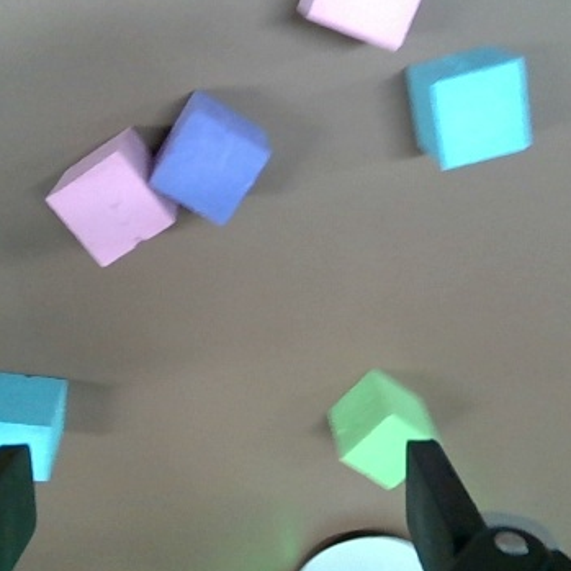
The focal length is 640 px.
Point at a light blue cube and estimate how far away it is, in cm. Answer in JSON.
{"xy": [467, 107], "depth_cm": 40.5}
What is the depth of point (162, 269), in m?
0.505
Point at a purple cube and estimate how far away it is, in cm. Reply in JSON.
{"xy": [210, 156], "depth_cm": 40.9}
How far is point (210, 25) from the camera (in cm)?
43.1
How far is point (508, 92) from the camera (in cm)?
40.2
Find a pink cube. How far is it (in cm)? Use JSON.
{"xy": [108, 197], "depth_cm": 41.4}
